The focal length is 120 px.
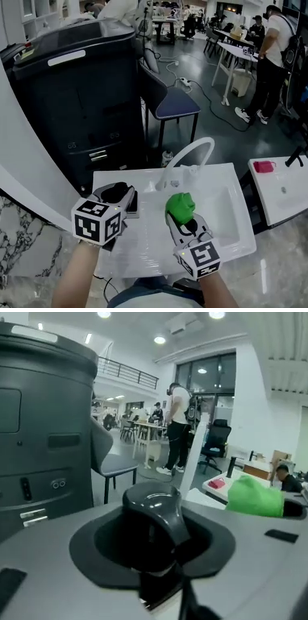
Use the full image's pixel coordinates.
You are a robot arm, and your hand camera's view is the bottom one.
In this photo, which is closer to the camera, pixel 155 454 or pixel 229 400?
pixel 155 454

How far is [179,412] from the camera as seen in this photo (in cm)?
157.1

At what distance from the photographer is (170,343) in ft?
12.735

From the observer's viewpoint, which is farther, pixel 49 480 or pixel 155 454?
pixel 155 454

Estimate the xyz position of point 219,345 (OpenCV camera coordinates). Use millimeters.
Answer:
(2764, -4653, 3046)

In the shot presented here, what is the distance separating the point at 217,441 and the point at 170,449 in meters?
1.213

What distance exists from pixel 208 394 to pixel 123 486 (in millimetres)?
5214

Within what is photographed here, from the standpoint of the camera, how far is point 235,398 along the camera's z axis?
3503 mm

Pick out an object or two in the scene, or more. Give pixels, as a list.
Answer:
- soap dispenser [155,511]

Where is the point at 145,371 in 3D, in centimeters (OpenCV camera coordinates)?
(-41.8, -490.6, 517.2)

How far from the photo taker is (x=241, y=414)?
11.622 feet

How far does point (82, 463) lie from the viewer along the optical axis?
1.466ft

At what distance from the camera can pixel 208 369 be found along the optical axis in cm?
403.7

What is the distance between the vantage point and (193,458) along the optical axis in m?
0.192

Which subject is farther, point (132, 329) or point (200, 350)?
point (200, 350)

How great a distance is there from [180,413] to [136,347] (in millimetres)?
5870

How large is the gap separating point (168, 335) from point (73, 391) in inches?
239.37

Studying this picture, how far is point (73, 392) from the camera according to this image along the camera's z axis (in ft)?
1.011
